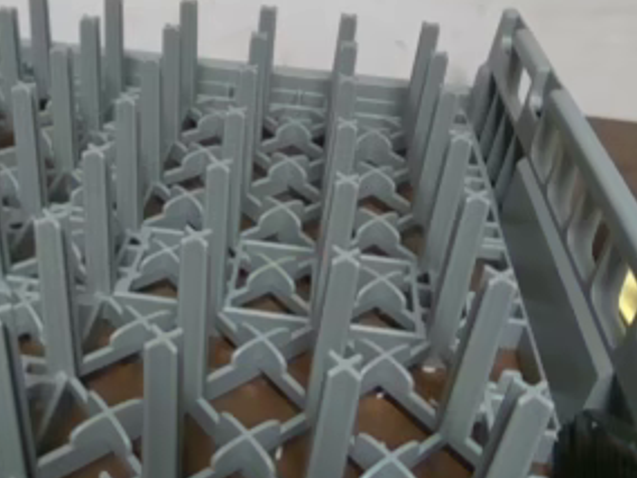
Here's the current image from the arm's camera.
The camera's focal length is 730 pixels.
What is the depth value of the spot at pixel (95, 59) (inches)? Round it.
=> About 19 inches.
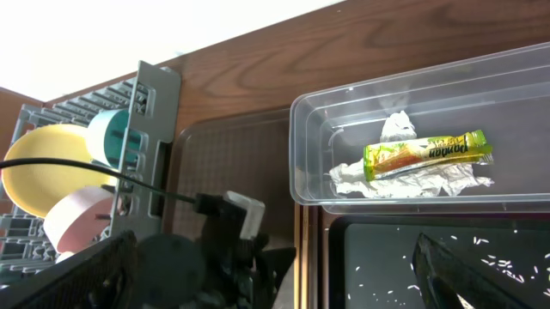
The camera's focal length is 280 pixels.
What is the depth value of the spot at pixel (479, 161) (inches)? Round it.
=> About 12 inches.
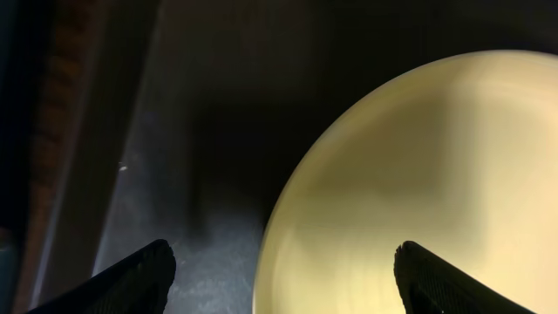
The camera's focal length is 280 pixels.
What is the depth value of the spot at pixel (424, 284) (inches)? Round it.
=> About 3 inches.
